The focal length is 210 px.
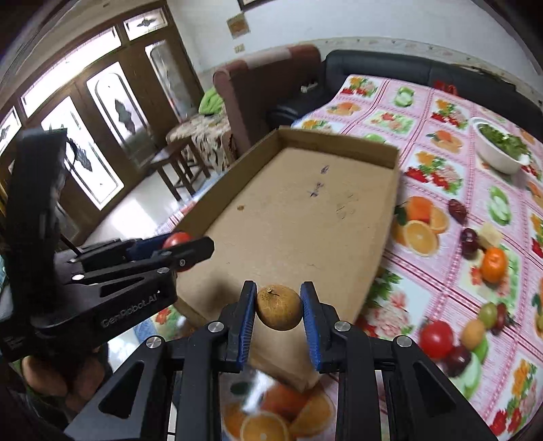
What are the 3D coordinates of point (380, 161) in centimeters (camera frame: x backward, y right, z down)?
(-27.4, 15.5, -10.9)

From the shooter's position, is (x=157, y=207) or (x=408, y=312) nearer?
(x=408, y=312)

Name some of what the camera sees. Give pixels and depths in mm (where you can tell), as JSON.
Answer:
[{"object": "yellowish fruit", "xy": [474, 333]}, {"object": "white bowl", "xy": [497, 159]}, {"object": "brownish-yellow round fruit", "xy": [278, 307], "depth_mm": 99}, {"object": "dark plum", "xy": [459, 356]}, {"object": "orange tangerine", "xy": [493, 260]}, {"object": "green grape-like fruit", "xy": [489, 312]}]

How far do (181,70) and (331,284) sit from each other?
3.427 m

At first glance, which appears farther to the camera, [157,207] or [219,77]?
[157,207]

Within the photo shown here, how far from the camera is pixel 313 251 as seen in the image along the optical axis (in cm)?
21.0

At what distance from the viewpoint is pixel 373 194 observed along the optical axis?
0.784 feet

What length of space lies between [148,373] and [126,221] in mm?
2605

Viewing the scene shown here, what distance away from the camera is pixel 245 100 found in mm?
1123

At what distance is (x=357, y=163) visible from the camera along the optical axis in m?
0.282

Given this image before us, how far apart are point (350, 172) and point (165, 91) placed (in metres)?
3.156

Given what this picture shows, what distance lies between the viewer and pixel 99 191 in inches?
81.25

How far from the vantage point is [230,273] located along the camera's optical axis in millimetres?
216

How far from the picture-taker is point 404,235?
199 millimetres

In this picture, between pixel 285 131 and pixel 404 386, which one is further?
pixel 285 131

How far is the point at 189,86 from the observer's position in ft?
7.783

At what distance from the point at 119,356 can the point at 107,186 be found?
3033 millimetres

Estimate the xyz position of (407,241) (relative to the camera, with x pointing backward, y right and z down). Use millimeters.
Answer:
(-195, 141, 8)
